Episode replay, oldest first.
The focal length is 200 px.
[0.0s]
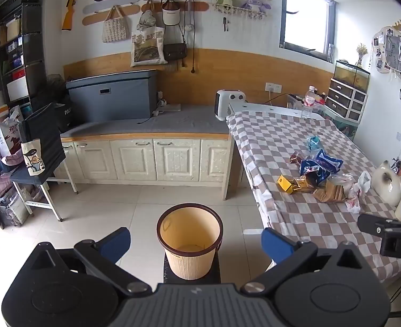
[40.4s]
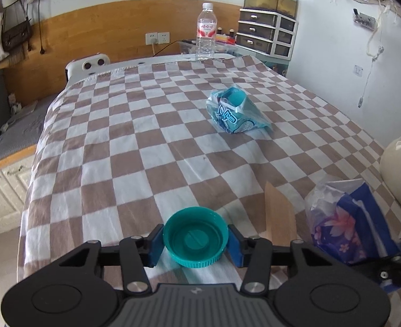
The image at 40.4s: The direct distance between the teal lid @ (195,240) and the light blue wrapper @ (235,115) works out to 6.6 inches.
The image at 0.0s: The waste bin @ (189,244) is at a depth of 35.5 inches.
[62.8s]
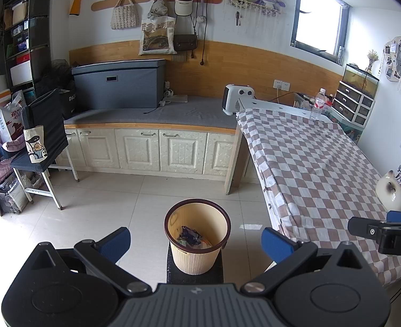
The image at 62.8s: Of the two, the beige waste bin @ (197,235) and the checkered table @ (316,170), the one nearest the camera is the checkered table.
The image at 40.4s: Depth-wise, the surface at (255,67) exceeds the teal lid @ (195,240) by 17.9 inches.
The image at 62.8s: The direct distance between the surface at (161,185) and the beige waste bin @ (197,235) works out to 30.7 inches.
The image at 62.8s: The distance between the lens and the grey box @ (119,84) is 53.0 inches.
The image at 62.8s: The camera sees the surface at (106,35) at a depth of 55.0 inches.
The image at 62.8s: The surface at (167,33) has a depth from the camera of 53.4 inches.
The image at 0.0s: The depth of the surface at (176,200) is 59.3 inches.
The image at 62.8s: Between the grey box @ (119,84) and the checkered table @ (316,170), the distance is 55.1 inches.
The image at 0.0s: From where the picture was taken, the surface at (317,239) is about 14.6 inches away.
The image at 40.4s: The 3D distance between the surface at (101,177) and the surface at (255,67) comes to 23.3 inches.
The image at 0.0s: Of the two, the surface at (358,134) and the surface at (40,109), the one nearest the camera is the surface at (40,109).
